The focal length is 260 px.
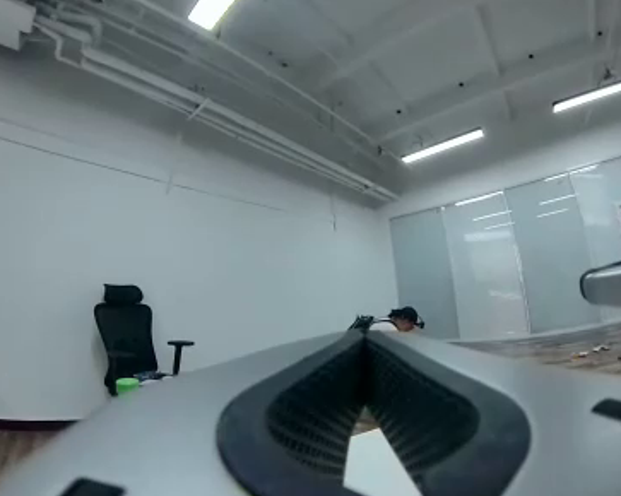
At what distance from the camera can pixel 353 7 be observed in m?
1.941

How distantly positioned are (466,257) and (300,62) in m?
3.852

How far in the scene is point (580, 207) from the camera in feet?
8.047

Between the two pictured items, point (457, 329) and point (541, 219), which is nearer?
point (541, 219)

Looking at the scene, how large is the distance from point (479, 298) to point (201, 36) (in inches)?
198.72

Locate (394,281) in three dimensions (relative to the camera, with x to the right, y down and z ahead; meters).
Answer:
(1.616, 0.684, 4.871)

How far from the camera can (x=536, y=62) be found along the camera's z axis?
2043 mm

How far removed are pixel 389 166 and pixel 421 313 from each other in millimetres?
2902

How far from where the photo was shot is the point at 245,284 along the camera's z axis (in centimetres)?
284.9

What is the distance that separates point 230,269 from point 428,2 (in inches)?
139.00

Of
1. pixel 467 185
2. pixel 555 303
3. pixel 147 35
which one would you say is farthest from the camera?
pixel 467 185

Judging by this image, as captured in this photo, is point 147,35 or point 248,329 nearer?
point 147,35

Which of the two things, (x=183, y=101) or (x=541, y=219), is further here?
(x=541, y=219)

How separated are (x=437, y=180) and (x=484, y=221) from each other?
1180 millimetres

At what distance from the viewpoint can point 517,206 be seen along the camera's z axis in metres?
3.163

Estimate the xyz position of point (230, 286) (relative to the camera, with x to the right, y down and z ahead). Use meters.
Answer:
(-0.838, 0.406, 2.724)

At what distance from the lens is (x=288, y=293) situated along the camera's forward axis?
323.2cm

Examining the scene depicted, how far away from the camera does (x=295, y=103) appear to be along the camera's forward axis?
312.3 cm

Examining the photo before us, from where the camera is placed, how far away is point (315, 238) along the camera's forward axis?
12.186 ft

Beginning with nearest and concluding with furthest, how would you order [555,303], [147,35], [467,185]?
[147,35]
[555,303]
[467,185]

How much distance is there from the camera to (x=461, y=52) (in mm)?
2306

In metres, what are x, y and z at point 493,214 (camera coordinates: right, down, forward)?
(2.918, -0.472, 3.445)

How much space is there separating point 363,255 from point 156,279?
10.432 feet
